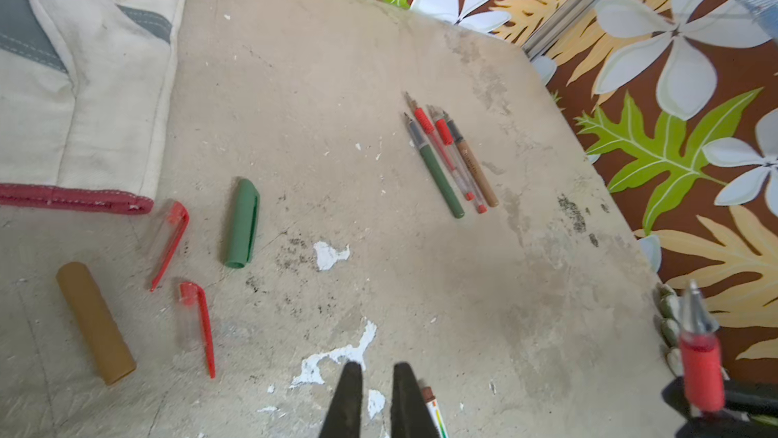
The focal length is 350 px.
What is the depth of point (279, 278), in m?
0.233
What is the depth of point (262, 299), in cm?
22.1
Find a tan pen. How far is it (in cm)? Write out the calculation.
Location: (468, 157)
Opposite edges: (444, 112), (494, 206)
Span in pixels = √((494 − 444)² + (206 − 112)²) = 106 px
True span ≈ 12.3 cm
Distance = focal length × true span / span in pixels = 350 × 12.3 / 106 = 40.6 cm
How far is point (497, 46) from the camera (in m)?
0.637
